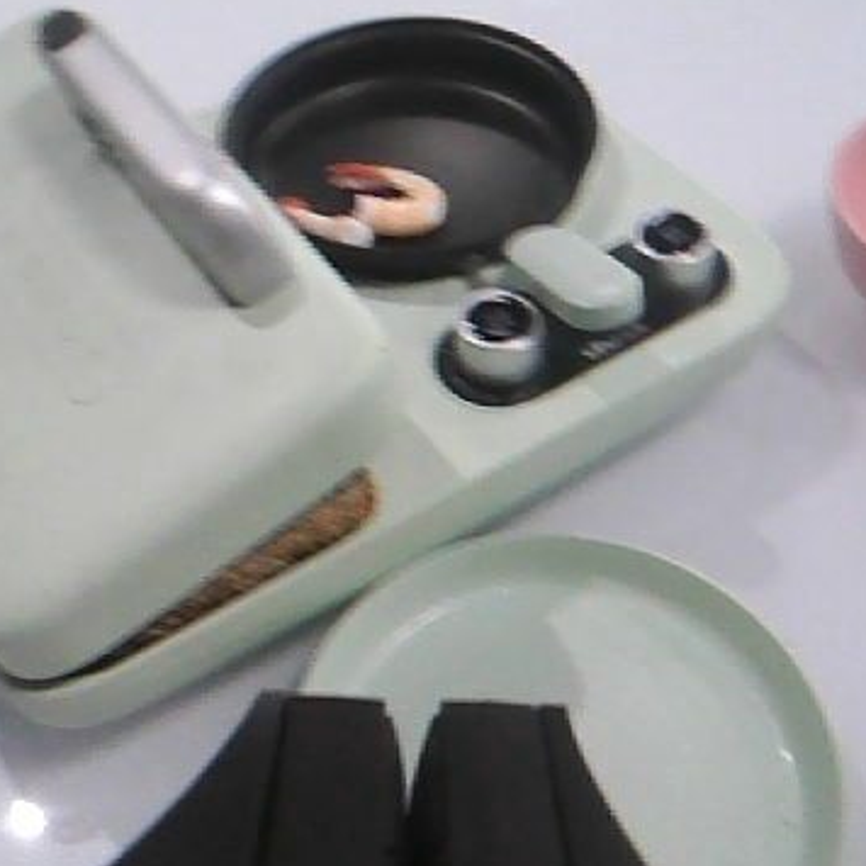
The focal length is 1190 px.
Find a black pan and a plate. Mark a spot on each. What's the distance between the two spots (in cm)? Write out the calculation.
Black pan: pixel (465, 105), depth: about 57.0 cm
Plate: pixel (696, 716), depth: about 42.3 cm
Difference across the image: about 27.7 cm
Depth difference = 57.0 - 42.3 = 14.7 cm
Total distance = sqrt(difference across the image^2 + depth difference^2) = sqrt(27.7^2 + 14.7^2) = 31.4 cm
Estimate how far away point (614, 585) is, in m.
0.455
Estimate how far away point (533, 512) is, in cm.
48.9
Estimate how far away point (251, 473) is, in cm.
36.5
